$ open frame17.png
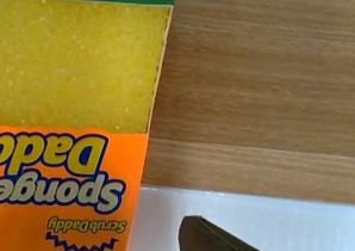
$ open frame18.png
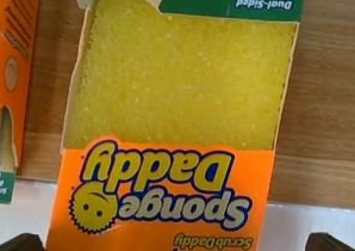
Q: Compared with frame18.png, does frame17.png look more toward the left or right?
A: right
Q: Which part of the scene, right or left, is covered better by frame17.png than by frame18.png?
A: right
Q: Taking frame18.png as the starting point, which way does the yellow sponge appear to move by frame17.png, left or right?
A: left
